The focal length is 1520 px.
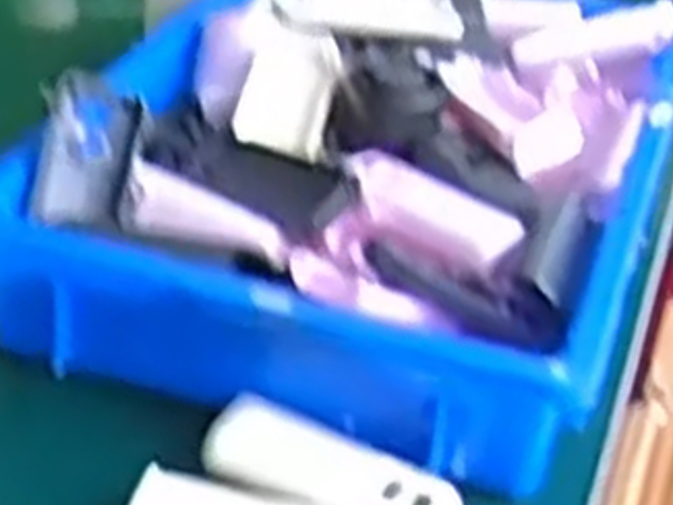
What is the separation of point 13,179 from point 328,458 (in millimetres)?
196

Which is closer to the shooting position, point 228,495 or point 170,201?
point 228,495

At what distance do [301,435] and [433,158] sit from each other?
19.2cm

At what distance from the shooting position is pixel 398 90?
2.639 ft

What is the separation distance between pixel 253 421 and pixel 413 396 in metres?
0.068

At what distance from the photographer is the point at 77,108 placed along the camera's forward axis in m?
0.726

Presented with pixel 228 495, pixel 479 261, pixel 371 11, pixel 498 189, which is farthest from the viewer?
pixel 371 11

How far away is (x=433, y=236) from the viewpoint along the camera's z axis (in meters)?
0.709

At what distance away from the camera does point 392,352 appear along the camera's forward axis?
638 millimetres

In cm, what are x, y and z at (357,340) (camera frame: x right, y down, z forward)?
(0.9, 3.6, 63.7)

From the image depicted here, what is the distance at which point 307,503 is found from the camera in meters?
0.633

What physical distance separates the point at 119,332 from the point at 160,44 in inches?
10.08

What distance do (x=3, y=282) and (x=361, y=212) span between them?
16.8cm

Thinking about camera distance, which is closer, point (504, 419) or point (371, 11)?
point (504, 419)

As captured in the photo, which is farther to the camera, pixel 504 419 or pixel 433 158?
pixel 433 158

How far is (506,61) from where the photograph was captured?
35.44 inches

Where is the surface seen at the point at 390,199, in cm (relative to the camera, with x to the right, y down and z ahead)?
(2.7, -2.6, 75.1)

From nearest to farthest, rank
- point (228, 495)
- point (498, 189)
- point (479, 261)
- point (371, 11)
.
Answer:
point (228, 495), point (479, 261), point (498, 189), point (371, 11)

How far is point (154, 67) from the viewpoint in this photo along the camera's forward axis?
864mm

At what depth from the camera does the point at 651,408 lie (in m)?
0.744

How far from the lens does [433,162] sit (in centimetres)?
78.1

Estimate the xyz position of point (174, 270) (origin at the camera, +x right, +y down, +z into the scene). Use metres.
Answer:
(-0.067, 0.007, 0.638)

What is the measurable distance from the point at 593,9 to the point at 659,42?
4.8 cm
